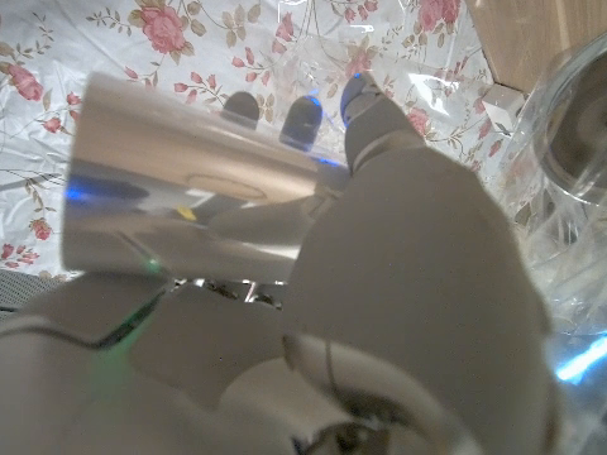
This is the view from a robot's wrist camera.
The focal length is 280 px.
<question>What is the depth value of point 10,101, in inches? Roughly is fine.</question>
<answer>14 in</answer>
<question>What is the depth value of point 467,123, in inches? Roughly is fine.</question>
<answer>29 in</answer>
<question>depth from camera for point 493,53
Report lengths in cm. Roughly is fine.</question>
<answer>62 cm</answer>
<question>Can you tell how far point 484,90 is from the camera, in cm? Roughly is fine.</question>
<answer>70 cm</answer>
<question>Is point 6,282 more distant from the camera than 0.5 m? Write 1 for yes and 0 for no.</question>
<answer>1</answer>
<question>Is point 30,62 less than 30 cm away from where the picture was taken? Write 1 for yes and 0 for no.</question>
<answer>0</answer>
